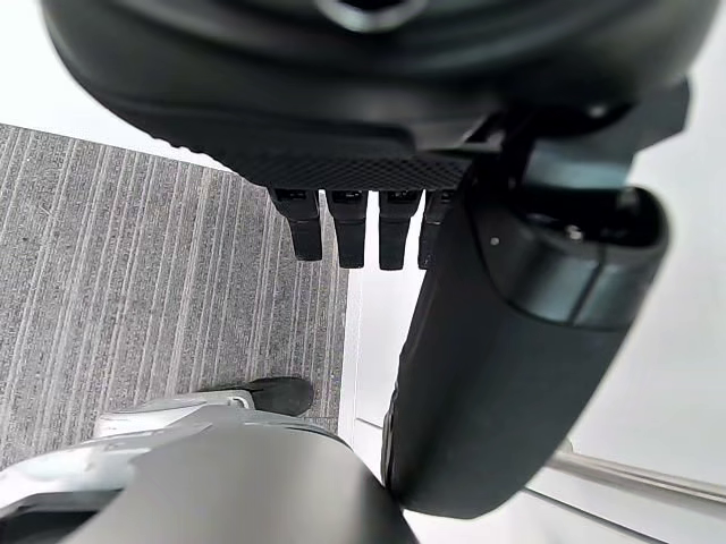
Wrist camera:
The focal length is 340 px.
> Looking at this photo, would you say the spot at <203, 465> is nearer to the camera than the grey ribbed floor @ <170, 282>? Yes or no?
yes
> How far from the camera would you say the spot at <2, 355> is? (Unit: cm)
46.6 centimetres
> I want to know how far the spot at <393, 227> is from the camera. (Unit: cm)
13.8 centimetres
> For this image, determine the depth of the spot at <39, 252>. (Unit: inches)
20.1 inches
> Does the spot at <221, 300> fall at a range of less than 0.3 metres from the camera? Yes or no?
no
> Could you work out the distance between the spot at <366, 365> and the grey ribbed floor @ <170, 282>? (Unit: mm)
356 millimetres
